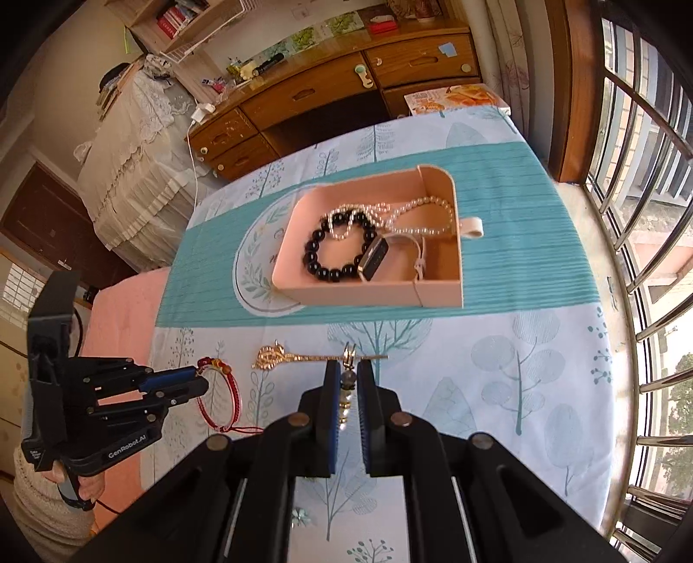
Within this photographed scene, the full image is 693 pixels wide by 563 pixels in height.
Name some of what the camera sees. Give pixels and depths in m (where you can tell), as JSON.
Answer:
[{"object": "pearl necklace", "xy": [416, 212]}, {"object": "beaded safety-pin charm", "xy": [349, 390]}, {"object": "black bead bracelet", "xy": [321, 260]}, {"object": "gold hairpin", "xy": [303, 357], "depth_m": 0.260}, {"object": "pink tray", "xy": [438, 297], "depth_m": 0.204}, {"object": "watch", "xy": [375, 260], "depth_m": 0.249}]

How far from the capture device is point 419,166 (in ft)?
0.769

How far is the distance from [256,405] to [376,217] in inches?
9.70

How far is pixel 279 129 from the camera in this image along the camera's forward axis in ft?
3.096

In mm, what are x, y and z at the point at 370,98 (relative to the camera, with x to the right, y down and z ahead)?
(86, -734, 767)

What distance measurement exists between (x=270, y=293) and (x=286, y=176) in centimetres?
22.8

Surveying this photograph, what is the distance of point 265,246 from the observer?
35.8cm

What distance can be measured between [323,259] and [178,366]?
0.289 metres

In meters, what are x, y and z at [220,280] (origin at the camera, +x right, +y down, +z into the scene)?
(-0.196, -0.027, 0.374)

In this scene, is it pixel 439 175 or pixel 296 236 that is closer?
pixel 439 175

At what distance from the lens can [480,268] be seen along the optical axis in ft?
0.727

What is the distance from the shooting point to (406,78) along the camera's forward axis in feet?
1.986

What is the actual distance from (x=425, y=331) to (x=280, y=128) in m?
1.115

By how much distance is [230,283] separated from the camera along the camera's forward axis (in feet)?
1.182

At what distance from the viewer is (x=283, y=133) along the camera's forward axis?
96.9 cm

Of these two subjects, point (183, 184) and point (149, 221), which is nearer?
point (183, 184)

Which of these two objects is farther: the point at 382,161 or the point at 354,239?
the point at 382,161

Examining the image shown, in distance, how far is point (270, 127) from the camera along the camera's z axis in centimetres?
90.0
